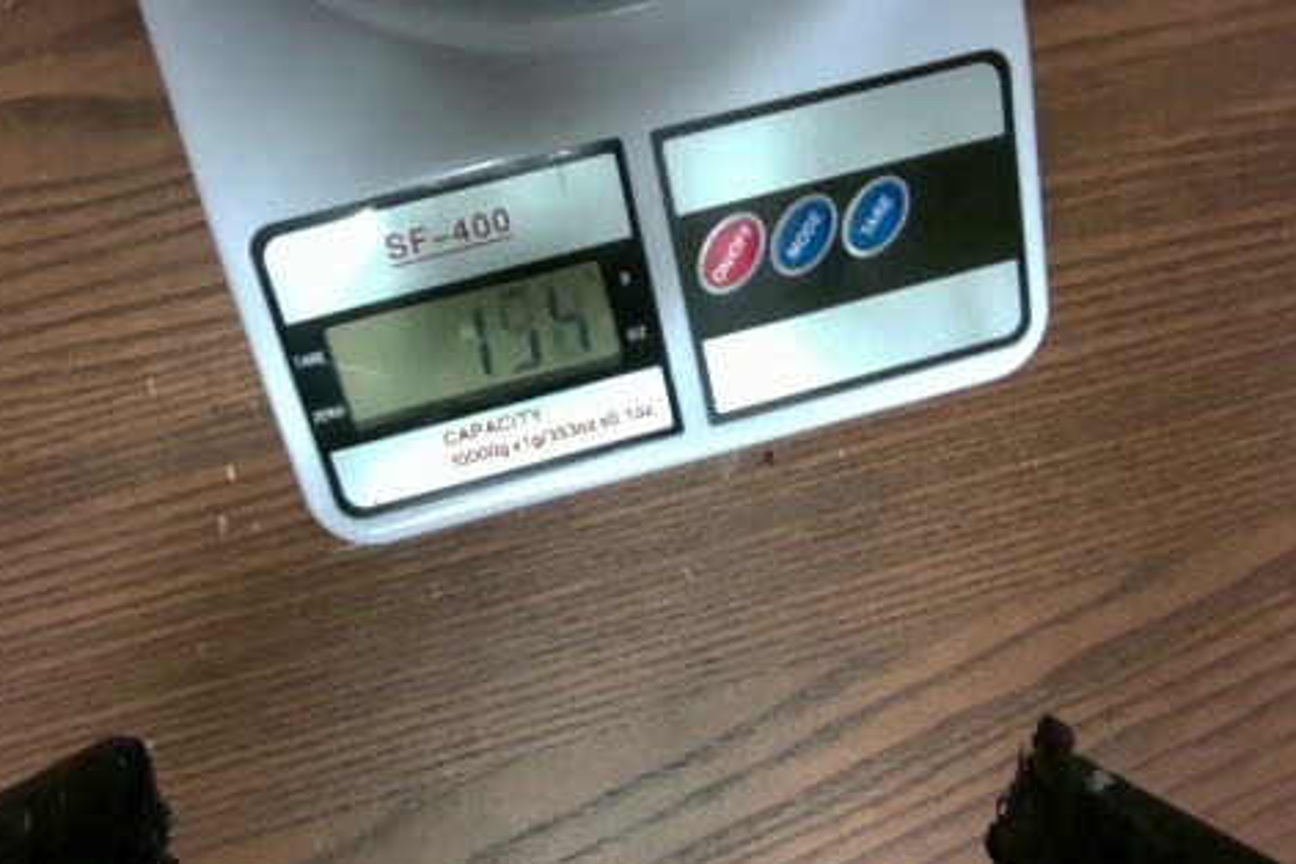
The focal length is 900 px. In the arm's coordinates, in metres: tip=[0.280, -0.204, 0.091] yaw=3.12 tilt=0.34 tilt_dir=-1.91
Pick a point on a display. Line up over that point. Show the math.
Display: pixel (471, 345)
Going straight down, the gripper lands at: (547, 572)
Offset right in the image ≈ -0.015 m
Offset up in the image ≈ 0.049 m
Image right, in the arm's axes = (cos(yaw), sin(yaw)) = (cos(3.12), sin(3.12)) = (-1.000, 0.022)
Image up, in the arm's axes = (-sin(yaw), cos(yaw)) = (-0.022, -1.000)
Move = offset right × image right + offset up × image up = -0.015 × (-1.000, 0.022) + 0.049 × (-0.022, -1.000) = (0.014, -0.049) m
Goal = tip + move = (0.280, -0.204) + (0.014, -0.049) = (0.294, -0.253) m
Length of the move = √(0.014² + (-0.049)²) = 0.051 m
Already lined up (within 0.02 m)? 0.051 ≥ 0.02, so no
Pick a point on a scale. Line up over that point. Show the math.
Scale: pixel (625, 213)
Going straight down, the gripper lands at: (547, 572)
Offset right in the image ≈ 0.012 m
Offset up in the image ≈ 0.072 m
Image right, in the arm's axes = (cos(yaw), sin(yaw)) = (cos(3.12), sin(3.12)) = (-1.000, 0.022)
Image up, in the arm's axes = (-sin(yaw), cos(yaw)) = (-0.022, -1.000)
Move = offset right × image right + offset up × image up = 0.012 × (-1.000, 0.022) + 0.072 × (-0.022, -1.000) = (-0.014, -0.072) m
Goal = tip + move = (0.280, -0.204) + (-0.014, -0.072) = (0.266, -0.276) m
Length of the move = √((-0.014)² + (-0.072)²) = 0.073 m
Already lined up (within 0.02 m)? 0.073 ≥ 0.02, so no
